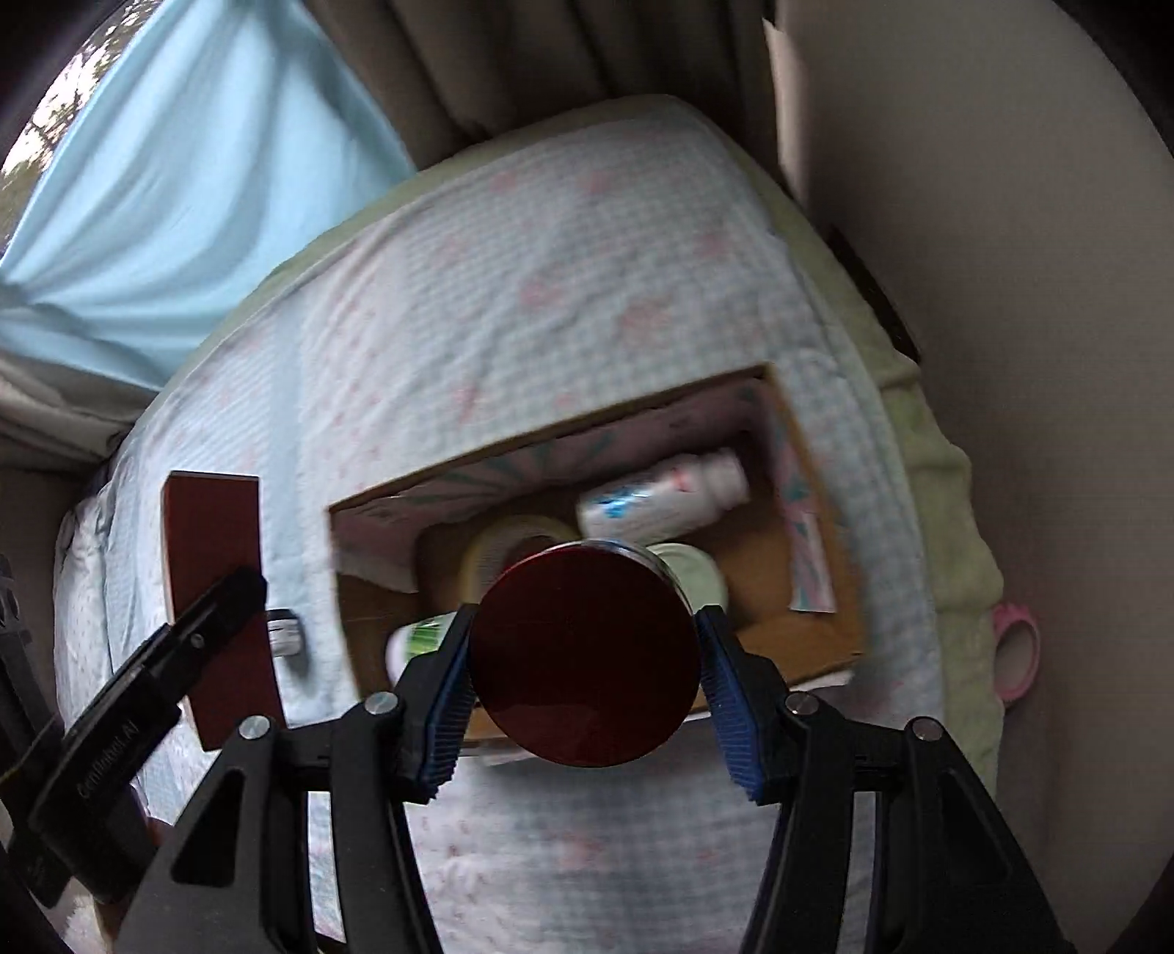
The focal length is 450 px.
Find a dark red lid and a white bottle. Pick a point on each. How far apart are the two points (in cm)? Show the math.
Dark red lid: pixel (585, 657), depth ≈ 9.4 cm
White bottle: pixel (687, 492), depth ≈ 27.2 cm
Gap across the image ≈ 7.4 cm
Depth gap = 27.2 − 9.4 = 17.8 cm
Total distance = √(gap across the image² + depth gap²) = √(7.4² + 17.8²) = 19.3 cm
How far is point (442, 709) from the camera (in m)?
0.077
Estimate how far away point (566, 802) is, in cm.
30.1
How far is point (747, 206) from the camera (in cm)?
34.5
